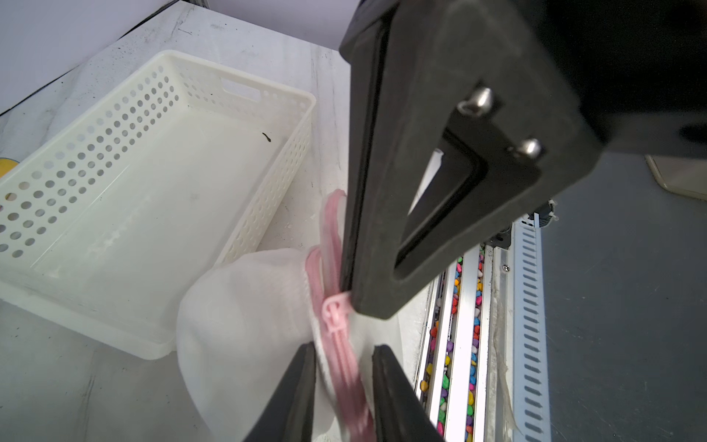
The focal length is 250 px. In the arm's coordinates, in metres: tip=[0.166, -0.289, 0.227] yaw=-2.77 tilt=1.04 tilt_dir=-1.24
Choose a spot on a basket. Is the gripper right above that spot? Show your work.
Basket: pixel (275, 183)
Going straight down, the gripper lands at: (348, 358)
Gap right in the image: about -0.083 m
Gap up in the image: about 0.199 m
Image right, in the arm's axes = (cos(yaw), sin(yaw)) = (cos(-2.77), sin(-2.77)) = (-0.932, -0.363)
Image up, in the arm's axes = (-sin(yaw), cos(yaw)) = (0.363, -0.932)
Move = gap right * image right + gap up * image up = -0.083 * (-0.932, -0.363) + 0.199 * (0.363, -0.932) = (0.150, -0.155) m
New position = tip + move = (0.166, -0.289) + (0.150, -0.155) = (0.316, -0.444) m
Distance to move = sqrt(0.150^2 + (-0.155)^2) = 0.216 m
Lined up (within 0.02 m)? 0.216 >= 0.02, so no
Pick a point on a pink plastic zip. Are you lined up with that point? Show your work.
Pink plastic zip: pixel (336, 311)
Going straight down, the gripper lands at: (348, 358)
Gap right in the image: about -0.005 m
Gap up in the image: about 0.011 m
Image right, in the arm's axes = (cos(yaw), sin(yaw)) = (cos(-2.77), sin(-2.77)) = (-0.932, -0.363)
Image up, in the arm's axes = (-sin(yaw), cos(yaw)) = (0.363, -0.932)
Move = gap right * image right + gap up * image up = -0.005 * (-0.932, -0.363) + 0.011 * (0.363, -0.932) = (0.009, -0.008) m
New position = tip + move = (0.166, -0.289) + (0.009, -0.008) = (0.175, -0.297) m
Distance to move = sqrt(0.009^2 + (-0.008)^2) = 0.012 m
Lined up (within 0.02 m)? 0.012 < 0.02, so yes
